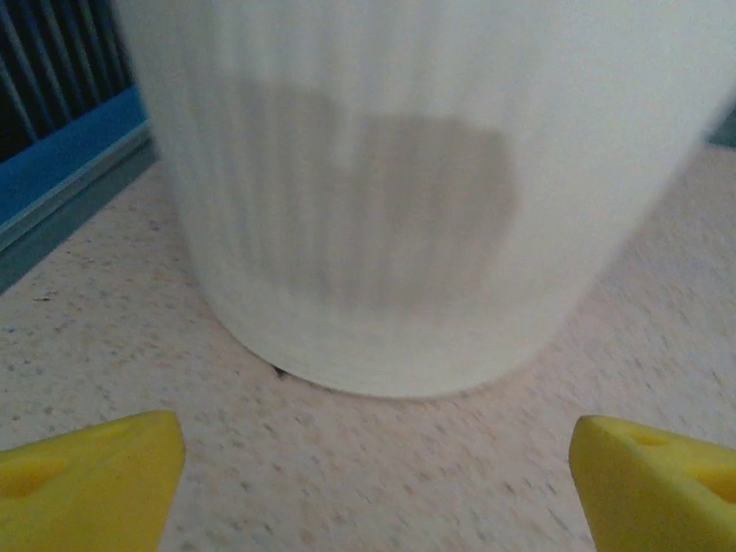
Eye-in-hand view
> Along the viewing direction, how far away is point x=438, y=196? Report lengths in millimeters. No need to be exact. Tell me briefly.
115 millimeters.
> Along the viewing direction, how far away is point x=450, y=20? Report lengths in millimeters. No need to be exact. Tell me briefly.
86 millimeters.
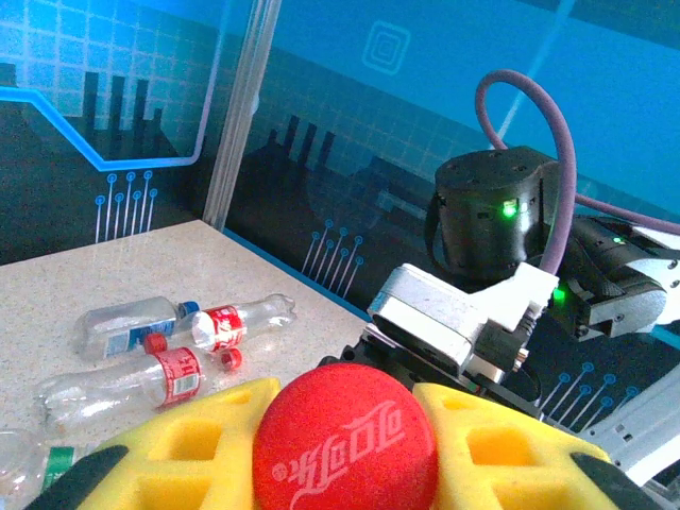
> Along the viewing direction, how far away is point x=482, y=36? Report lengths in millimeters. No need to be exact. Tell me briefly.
644 millimeters.
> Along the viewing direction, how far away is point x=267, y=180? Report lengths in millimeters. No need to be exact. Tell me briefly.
899 millimeters.
